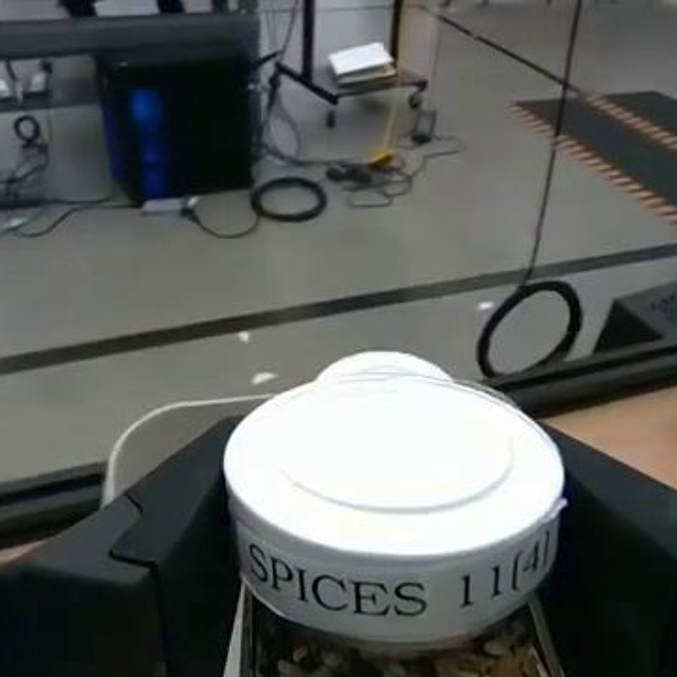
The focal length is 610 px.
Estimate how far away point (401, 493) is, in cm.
7.1
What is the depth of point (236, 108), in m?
2.091
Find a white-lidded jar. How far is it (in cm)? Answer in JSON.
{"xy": [393, 471], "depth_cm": 7.5}
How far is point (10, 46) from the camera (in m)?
1.979
